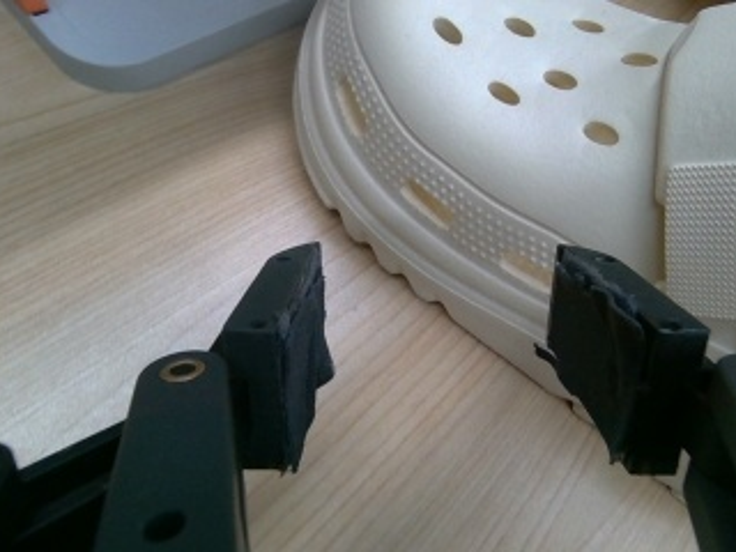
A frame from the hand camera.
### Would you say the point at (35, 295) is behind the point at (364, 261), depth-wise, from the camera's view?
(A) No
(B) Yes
A

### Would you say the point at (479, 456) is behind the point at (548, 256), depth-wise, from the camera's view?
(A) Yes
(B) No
A

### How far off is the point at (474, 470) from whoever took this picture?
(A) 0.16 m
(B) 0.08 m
A

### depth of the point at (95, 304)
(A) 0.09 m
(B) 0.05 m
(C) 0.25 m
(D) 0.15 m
D

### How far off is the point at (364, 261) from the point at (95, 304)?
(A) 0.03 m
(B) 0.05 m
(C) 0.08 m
C

